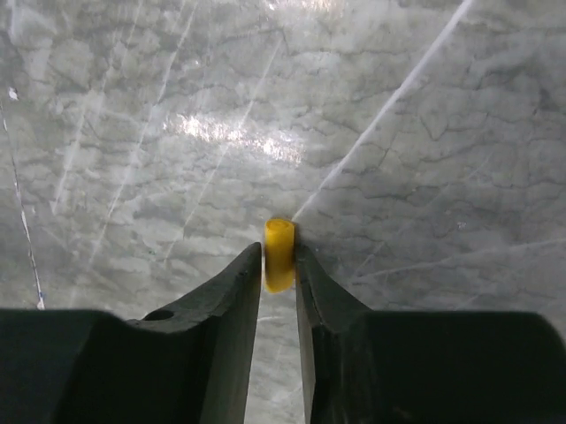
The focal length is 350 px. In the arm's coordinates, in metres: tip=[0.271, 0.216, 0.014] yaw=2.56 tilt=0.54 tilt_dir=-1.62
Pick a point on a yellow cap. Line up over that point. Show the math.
Yellow cap: at (279, 230)
Going straight down, the gripper lands at: (276, 253)
Offset right in the image ≈ 0.003 m
Offset up in the image ≈ 0.013 m
Image right, in the arm's axes = (cos(yaw), sin(yaw)) = (cos(2.56), sin(2.56)) = (-0.836, 0.549)
Image up, in the arm's axes = (-sin(yaw), cos(yaw)) = (-0.549, -0.836)
Move = offset right × image right + offset up × image up = 0.003 × (-0.836, 0.549) + 0.013 × (-0.549, -0.836) = (-0.010, -0.009) m
New position = tip + move = (0.271, 0.216) + (-0.010, -0.009) = (0.261, 0.207) m
Distance to move = √((-0.010)² + (-0.009)²) = 0.013 m
Lined up to begin with (within 0.02 m)? 0.013 < 0.02, so yes
